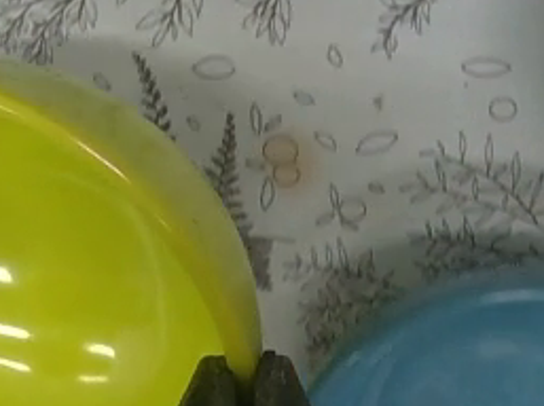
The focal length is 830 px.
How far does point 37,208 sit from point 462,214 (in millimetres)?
106

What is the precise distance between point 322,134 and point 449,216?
1.55 inches

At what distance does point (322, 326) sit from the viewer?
0.754 ft

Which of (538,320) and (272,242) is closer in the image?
(538,320)

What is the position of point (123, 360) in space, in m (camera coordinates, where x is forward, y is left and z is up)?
(0.192, 0.035, -0.037)

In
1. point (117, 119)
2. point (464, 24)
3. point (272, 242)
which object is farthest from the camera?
point (272, 242)

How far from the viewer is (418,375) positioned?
0.221 m

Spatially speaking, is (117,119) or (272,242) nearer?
(117,119)

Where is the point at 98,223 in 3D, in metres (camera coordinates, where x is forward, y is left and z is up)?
(0.184, 0.038, -0.005)

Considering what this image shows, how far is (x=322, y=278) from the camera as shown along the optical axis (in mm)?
226

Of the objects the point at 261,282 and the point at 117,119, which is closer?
the point at 117,119

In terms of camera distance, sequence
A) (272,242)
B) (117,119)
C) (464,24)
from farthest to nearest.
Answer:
1. (272,242)
2. (464,24)
3. (117,119)

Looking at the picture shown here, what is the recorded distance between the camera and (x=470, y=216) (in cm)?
21.6

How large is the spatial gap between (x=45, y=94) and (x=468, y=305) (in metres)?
0.099

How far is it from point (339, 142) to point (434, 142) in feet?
0.078

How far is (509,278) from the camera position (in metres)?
0.181

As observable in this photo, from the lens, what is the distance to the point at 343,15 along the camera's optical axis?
0.206 meters

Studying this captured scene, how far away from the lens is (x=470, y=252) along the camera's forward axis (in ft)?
0.720

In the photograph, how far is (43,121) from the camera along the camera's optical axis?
0.404ft

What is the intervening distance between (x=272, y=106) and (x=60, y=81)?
8.1 centimetres

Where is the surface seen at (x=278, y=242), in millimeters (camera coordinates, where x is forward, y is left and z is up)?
(224, -2, -11)

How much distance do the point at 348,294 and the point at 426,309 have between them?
4.8cm

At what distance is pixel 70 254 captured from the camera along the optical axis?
188 millimetres
